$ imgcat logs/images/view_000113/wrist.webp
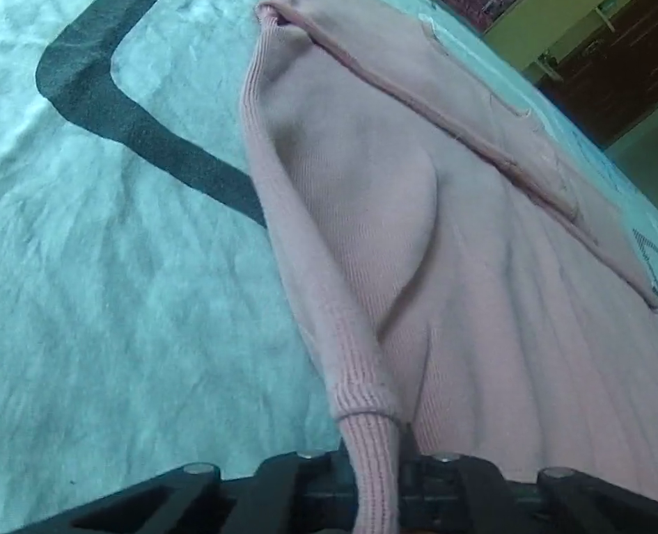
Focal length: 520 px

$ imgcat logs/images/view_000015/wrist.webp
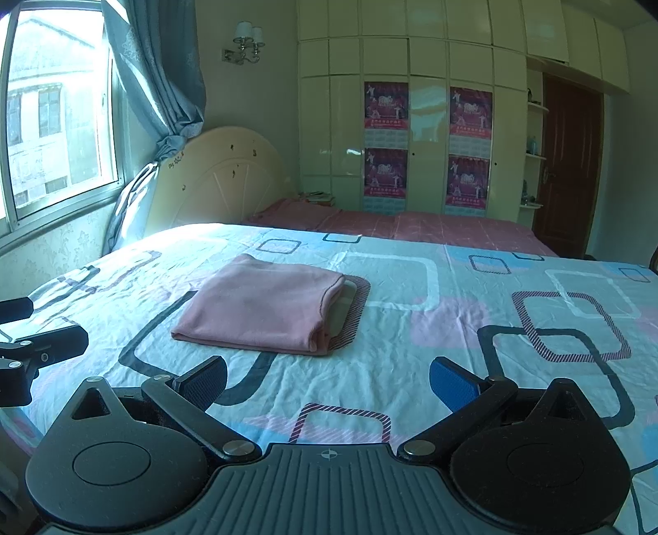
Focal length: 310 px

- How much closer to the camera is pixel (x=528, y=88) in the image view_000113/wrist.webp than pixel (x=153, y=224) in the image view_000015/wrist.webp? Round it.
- 39 cm.
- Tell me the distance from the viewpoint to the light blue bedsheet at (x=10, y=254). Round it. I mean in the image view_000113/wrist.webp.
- 11 cm.
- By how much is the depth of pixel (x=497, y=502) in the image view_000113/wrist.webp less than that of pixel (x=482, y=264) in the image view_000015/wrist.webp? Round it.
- 63 cm.
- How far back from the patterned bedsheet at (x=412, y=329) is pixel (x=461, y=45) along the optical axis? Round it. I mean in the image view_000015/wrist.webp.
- 148 cm.
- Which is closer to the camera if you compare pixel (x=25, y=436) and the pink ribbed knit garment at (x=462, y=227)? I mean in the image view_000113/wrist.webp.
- Pixel (x=25, y=436).
